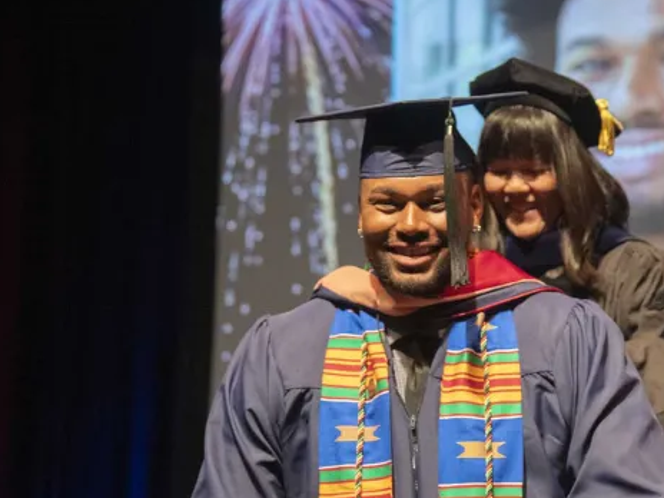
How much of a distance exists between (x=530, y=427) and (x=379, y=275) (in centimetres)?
33

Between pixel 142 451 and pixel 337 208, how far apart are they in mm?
1503

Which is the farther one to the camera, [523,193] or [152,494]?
[152,494]

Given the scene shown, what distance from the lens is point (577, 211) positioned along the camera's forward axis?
137 inches

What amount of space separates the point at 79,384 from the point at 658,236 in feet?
8.11

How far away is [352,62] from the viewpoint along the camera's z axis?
600 cm

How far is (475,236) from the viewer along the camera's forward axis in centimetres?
352

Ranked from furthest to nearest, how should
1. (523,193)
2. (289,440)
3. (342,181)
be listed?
(342,181)
(523,193)
(289,440)

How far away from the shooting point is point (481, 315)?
2596 mm

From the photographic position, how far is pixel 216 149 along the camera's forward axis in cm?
635

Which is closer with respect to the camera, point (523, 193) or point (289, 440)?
point (289, 440)

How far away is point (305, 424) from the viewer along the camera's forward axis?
102 inches

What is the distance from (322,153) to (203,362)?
32.7 inches

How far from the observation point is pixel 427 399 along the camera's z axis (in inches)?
101

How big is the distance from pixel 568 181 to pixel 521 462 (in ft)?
3.68

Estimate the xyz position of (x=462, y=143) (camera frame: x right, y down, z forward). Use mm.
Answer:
(202, -163, 2695)

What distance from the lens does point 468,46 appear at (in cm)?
586

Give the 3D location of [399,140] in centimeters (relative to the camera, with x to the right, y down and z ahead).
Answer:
(10, -16, 264)

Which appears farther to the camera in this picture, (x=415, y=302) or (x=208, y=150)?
(x=208, y=150)

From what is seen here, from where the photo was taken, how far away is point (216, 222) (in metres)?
6.16

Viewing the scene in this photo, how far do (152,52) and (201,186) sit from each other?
2.85 ft

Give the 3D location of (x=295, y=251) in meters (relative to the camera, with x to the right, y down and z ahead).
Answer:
(-0.12, 0.01, 5.95)

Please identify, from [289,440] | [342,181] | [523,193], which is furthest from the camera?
[342,181]
